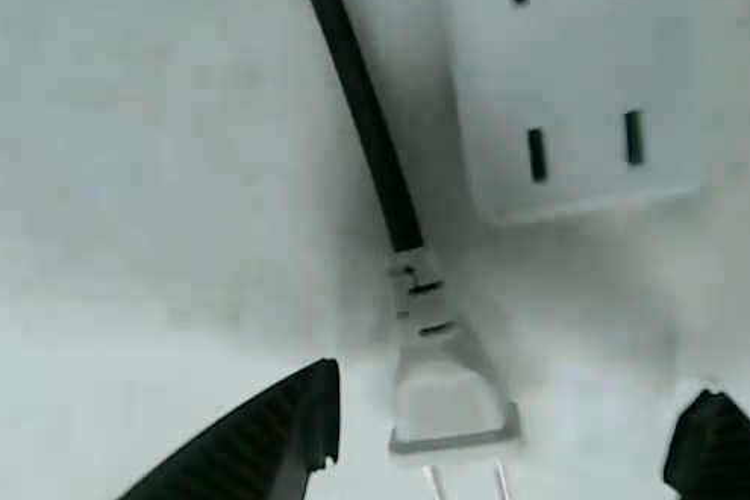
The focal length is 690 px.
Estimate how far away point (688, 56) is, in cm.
8.8
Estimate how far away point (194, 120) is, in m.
0.113
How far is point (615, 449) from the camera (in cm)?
14.3
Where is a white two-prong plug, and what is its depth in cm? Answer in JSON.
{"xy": [456, 415], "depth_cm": 11.9}
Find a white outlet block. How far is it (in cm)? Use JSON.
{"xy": [575, 34], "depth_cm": 8.7}
